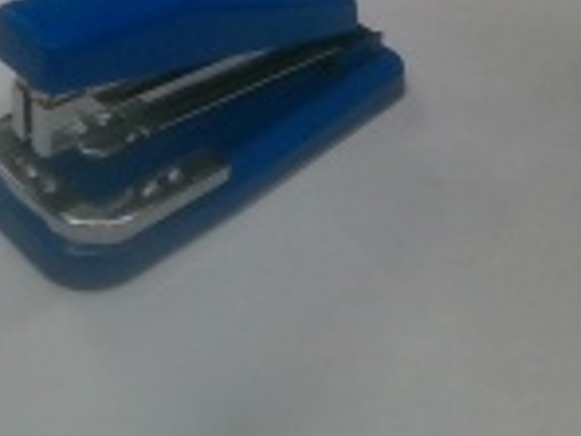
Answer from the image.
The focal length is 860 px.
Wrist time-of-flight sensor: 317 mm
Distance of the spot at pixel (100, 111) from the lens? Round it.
Relative to the camera, the spot at pixel (100, 111) sits at a depth of 20cm.
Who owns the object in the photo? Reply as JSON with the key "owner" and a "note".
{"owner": null, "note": "The photo doesn't show who owns it, so I can't tell."}
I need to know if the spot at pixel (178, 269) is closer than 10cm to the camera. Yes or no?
no
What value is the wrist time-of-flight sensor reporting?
317 mm
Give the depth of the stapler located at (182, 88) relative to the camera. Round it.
From the viewpoint of this photo, the stapler located at (182, 88) is 22cm away.
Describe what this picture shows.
A blue stapler with metal parts sits on a plain, pale grey surface, partly cut off at the top left of the picture.
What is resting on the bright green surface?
The surface isn't green but pale grey, and a stapler is resting on it.
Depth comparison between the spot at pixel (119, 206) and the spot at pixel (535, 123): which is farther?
As for the spot at pixel (119, 206) and the spot at pixel (535, 123), the farther away is the spot at pixel (535, 123).
